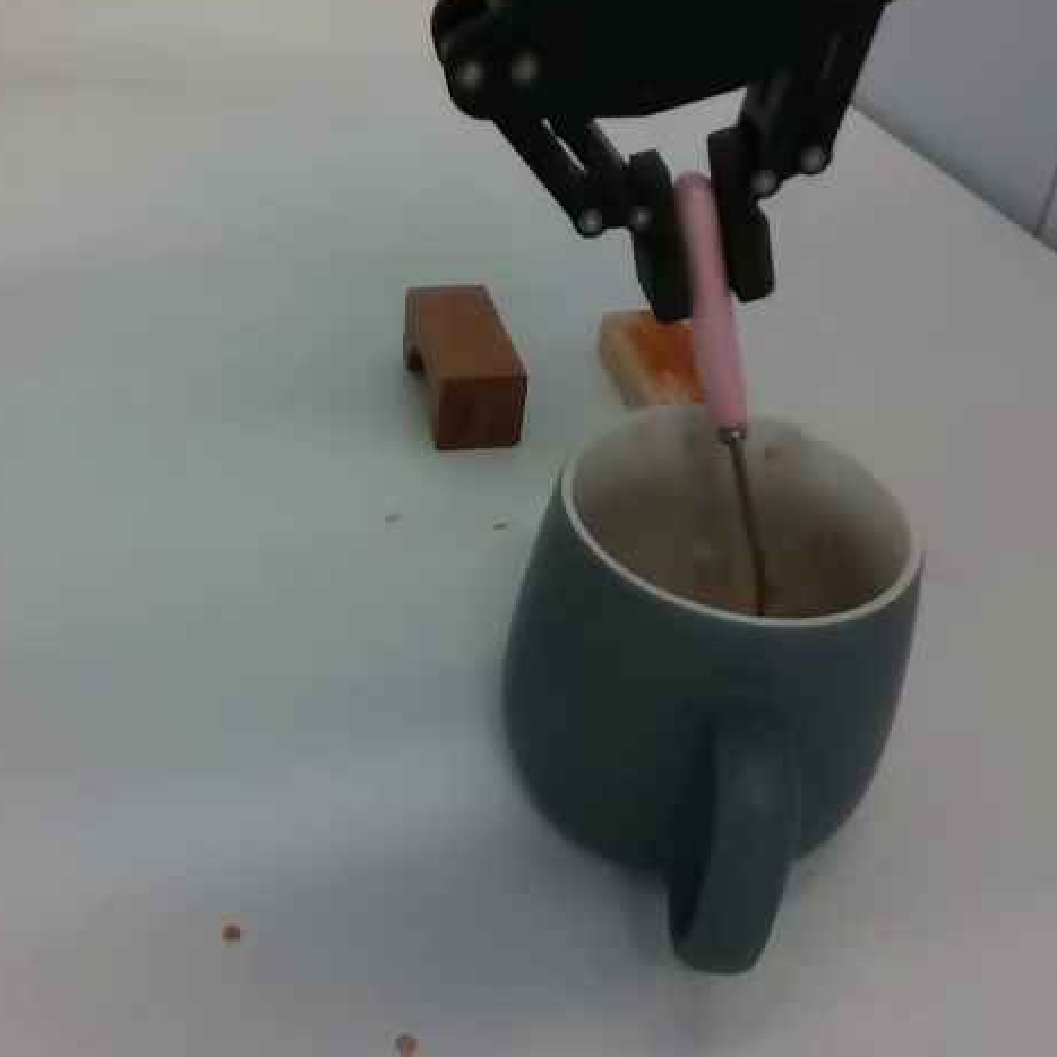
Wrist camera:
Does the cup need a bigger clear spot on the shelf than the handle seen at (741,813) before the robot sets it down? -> yes
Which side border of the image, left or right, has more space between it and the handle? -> left
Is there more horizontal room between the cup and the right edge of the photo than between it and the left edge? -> no
